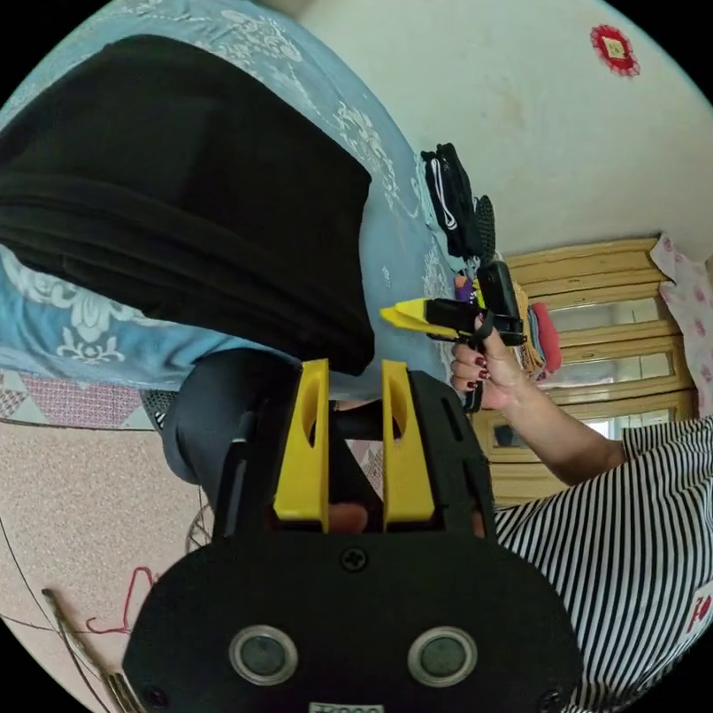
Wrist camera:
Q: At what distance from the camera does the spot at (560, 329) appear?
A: 63.1 inches, roughly.
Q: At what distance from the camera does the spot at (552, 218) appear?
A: 52.5 inches, roughly.
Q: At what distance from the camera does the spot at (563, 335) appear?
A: 62.3 inches, roughly.
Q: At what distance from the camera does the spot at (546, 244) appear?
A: 64.4 inches, roughly.
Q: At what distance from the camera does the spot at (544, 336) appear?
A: 51.0 inches, roughly.
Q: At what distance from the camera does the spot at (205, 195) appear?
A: 6.7 inches, roughly.
